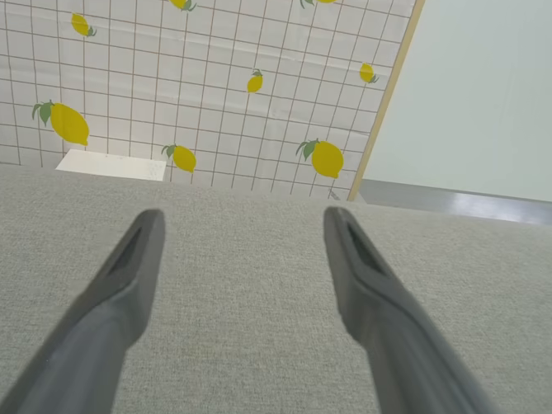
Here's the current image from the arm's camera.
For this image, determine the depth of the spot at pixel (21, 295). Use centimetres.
About 23.5 centimetres

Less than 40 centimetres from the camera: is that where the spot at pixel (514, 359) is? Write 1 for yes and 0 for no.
1

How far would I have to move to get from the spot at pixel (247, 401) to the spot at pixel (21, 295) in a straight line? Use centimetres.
About 15.2 centimetres

